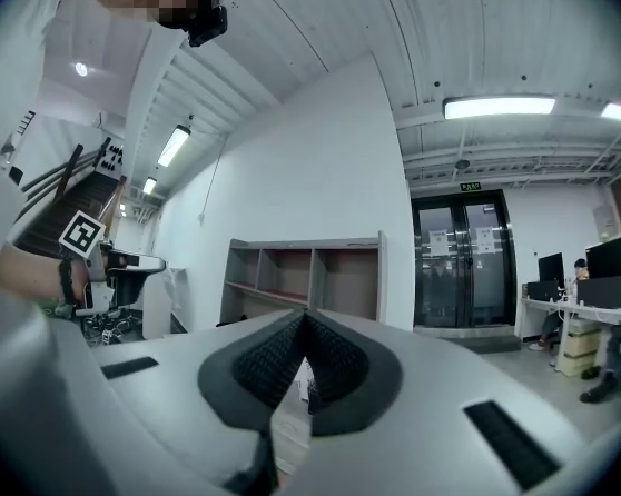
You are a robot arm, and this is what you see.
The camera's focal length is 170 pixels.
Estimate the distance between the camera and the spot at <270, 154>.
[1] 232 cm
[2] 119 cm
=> [2] 119 cm
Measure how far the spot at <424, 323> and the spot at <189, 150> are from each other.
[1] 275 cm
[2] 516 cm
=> [2] 516 cm
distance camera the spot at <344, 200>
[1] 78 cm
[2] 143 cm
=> [1] 78 cm
